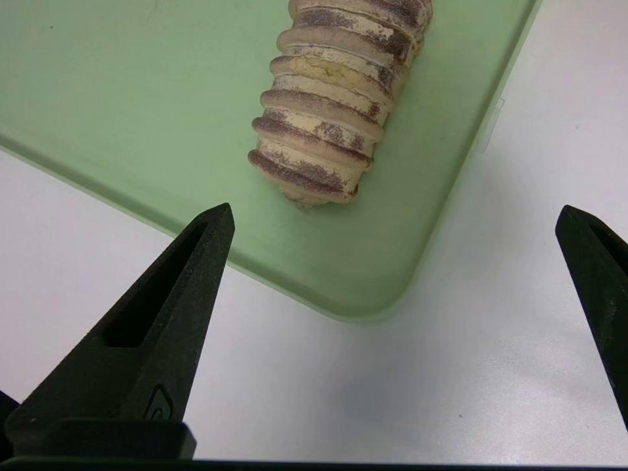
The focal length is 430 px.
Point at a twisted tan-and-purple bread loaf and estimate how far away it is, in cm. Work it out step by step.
Location: (351, 43)
Endpoints: (273, 73), (390, 111)
Span in the image = √((390 − 273)² + (111 − 73)²) = 123 px
Physical span ≈ 6.0 cm
Distance from the camera = focal length × physical span / span in the image = 430 × 6.0 / 123 = 21.0 cm
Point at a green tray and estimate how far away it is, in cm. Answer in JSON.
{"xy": [110, 89], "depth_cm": 26.8}
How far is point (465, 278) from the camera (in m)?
0.217
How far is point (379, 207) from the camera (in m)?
0.228
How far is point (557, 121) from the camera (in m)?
0.215
